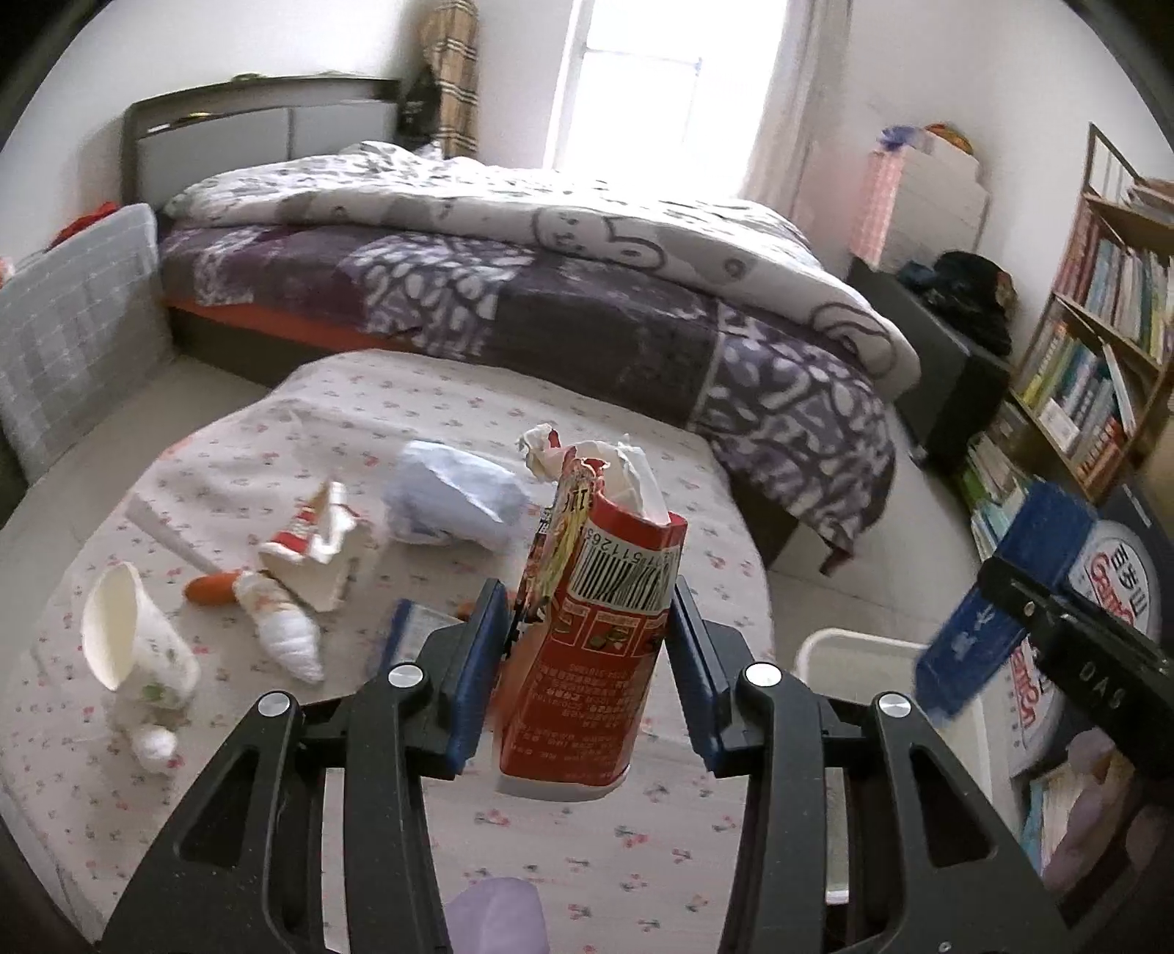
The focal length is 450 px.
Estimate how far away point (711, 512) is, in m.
0.391
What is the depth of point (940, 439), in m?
0.964
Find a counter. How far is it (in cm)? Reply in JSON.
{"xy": [624, 867], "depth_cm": 17.9}
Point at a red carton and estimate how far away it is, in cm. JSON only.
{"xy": [588, 646], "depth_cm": 9.2}
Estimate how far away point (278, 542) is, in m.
0.242
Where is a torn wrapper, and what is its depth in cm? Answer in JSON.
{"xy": [316, 544], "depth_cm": 25.5}
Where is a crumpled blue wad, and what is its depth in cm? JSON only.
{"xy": [456, 503], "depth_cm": 27.4}
